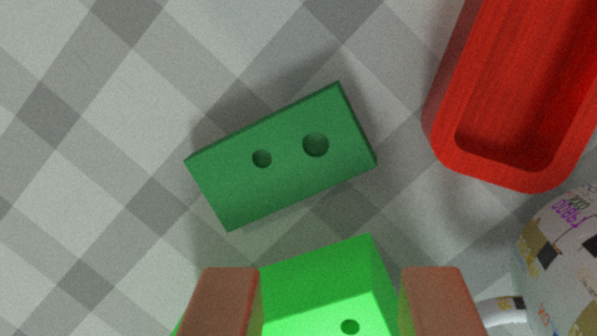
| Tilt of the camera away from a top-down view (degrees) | 21 |
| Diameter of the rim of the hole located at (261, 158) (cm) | 0.8 |
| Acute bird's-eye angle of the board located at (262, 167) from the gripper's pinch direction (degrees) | 26 |
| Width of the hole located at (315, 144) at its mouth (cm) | 1.0 |
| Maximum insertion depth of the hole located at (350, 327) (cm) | 0.7 |
